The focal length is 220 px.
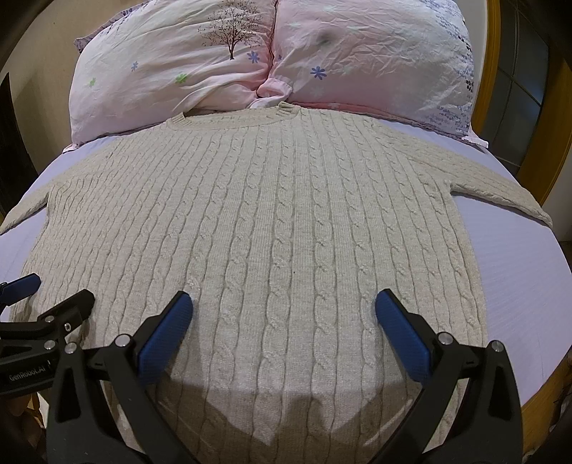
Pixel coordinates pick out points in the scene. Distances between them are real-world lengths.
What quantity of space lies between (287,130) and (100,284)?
251 millimetres

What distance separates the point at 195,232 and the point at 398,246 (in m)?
0.15

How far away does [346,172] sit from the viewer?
0.19m

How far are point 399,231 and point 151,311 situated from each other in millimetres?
179

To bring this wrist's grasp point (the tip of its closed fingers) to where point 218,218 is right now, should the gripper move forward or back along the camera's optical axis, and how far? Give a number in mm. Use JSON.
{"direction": "forward", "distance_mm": 28}

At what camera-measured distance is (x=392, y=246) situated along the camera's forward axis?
14.3 cm

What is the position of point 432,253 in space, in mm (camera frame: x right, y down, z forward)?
(111, 14, 138)

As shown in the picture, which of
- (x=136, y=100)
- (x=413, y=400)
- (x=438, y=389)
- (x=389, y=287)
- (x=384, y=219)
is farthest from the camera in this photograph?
(x=136, y=100)

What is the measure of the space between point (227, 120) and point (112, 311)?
27.1 cm

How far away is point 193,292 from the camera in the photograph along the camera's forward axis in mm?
121

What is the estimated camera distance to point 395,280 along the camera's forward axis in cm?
12.7

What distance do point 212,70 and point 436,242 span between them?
1.358ft

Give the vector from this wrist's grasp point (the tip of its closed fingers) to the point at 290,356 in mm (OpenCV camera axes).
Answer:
(2, 26, -28)

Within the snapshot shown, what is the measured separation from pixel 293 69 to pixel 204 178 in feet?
0.90

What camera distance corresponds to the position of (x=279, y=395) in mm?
88

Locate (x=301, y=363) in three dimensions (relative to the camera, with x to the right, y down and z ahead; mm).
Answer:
(9, 66, 99)

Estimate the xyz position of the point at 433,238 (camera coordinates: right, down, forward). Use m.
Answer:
(0.118, 0.003, 0.146)

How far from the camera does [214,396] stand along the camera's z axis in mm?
85

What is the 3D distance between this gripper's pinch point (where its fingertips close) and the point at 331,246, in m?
0.04

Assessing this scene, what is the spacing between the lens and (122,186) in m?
0.19

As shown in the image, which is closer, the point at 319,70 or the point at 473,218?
the point at 473,218

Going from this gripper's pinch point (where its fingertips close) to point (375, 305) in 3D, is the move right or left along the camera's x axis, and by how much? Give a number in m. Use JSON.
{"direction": "right", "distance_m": 0.051}

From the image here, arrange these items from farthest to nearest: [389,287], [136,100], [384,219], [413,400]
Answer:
[136,100]
[384,219]
[389,287]
[413,400]

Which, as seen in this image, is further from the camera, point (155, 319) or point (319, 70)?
point (319, 70)

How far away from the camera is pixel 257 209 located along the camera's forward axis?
0.16 m

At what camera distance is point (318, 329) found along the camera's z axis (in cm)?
11.0

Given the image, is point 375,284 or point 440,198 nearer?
point 375,284
